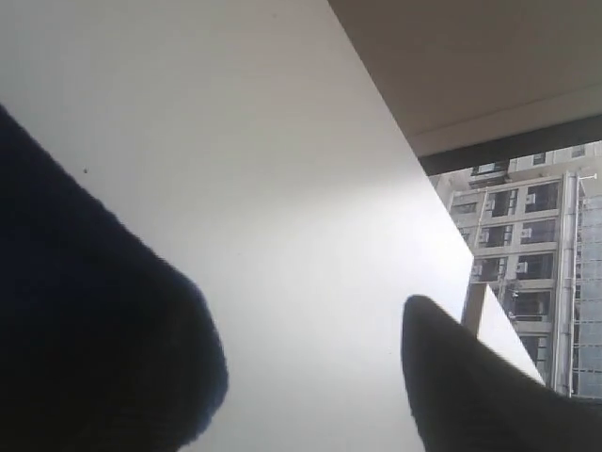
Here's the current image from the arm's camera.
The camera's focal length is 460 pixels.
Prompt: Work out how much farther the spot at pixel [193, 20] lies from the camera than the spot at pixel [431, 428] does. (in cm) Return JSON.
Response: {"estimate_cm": 22.7}

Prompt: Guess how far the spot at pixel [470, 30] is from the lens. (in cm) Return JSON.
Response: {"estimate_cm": 79.3}

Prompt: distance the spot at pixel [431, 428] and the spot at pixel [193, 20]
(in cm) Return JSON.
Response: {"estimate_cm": 30.4}

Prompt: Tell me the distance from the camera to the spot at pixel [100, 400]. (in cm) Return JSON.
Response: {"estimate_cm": 7.0}

